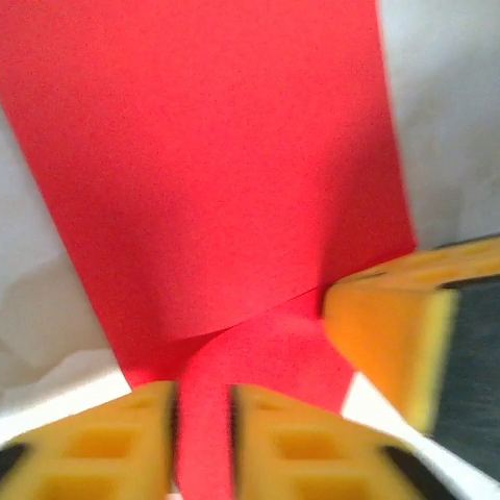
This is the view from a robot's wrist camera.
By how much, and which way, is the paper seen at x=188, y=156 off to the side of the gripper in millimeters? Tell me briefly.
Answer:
Something like 4 mm left.
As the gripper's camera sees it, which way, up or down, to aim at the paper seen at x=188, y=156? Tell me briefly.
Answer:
Needs to go up.
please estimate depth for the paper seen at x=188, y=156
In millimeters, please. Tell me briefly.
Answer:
Maybe 100 mm.
